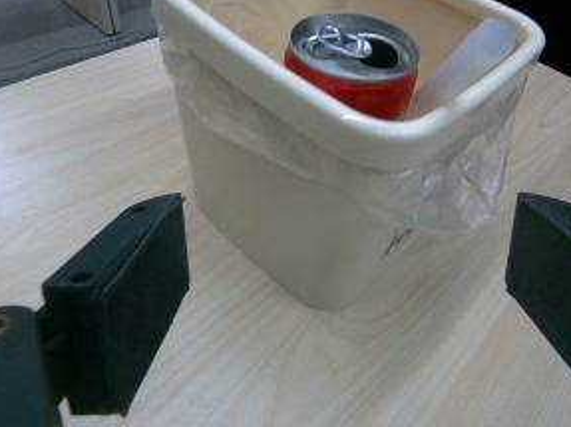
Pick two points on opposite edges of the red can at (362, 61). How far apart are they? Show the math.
Real span ≈ 5.6 cm
Edges: (295, 27), (414, 87)
Span in the image = √((414 − 295)² + (87 − 27)²) = 133 px
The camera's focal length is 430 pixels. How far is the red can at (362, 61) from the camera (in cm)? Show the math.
Distance = focal length × real span ÷ span in the image = 430 × 5.6 ÷ 133 = 18.1 cm
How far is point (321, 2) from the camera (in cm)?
29.6
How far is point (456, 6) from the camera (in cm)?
25.4
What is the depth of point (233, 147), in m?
0.214
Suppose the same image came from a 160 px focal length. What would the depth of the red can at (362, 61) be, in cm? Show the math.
Distance = focal length × real span ÷ span in the image = 160 × 5.6 ÷ 133 = 6.7 cm
